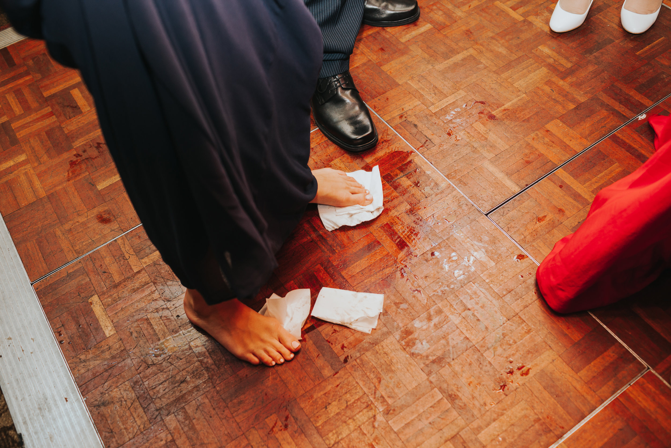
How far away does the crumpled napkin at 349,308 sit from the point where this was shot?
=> 101.3 centimetres
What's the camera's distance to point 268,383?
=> 95.9 centimetres
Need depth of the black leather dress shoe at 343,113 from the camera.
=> 122.3 centimetres
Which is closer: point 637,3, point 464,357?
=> point 464,357
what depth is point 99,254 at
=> 110.4 centimetres
